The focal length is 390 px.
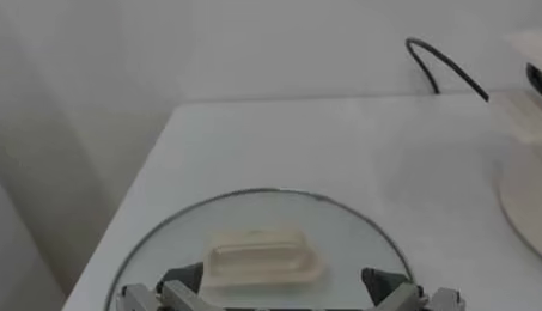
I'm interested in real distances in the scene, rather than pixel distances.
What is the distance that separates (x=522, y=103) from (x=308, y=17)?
14.00 inches

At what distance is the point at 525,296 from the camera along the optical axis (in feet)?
1.117

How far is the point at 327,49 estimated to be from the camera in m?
0.651

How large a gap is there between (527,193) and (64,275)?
0.988m

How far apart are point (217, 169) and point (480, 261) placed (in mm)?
323

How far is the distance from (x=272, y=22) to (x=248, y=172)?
259 mm

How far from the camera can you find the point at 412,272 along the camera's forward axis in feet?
1.215

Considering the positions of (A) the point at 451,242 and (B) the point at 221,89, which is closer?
(A) the point at 451,242

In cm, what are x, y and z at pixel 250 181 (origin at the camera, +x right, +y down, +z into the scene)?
(-2.6, 3.3, 50.1)

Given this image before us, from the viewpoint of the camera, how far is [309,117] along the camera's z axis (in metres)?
0.635

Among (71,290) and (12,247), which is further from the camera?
(71,290)

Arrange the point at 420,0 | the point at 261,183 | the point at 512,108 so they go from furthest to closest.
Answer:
the point at 420,0 > the point at 261,183 > the point at 512,108

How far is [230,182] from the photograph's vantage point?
19.70 inches

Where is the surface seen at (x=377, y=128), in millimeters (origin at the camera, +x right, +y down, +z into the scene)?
(160, -40, 599)

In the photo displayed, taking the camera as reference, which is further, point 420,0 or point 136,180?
point 420,0

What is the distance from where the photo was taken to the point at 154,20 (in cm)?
62.8

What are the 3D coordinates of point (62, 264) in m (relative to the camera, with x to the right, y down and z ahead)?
(-0.507, 0.266, 0.928)

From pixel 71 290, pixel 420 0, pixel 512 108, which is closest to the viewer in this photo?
pixel 512 108

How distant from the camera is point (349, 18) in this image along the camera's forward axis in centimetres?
62.6

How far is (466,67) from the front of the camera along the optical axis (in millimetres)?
667

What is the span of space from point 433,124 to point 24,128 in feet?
2.358

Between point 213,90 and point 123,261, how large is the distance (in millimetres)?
374

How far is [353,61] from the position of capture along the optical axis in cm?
66.2
